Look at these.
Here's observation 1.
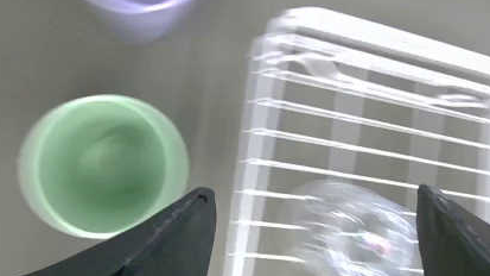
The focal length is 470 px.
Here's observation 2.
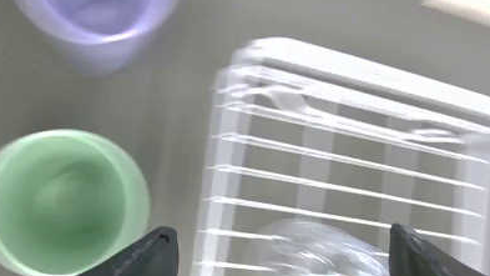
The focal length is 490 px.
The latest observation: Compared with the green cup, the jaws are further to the right in the image.
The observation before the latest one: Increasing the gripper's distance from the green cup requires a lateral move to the right.
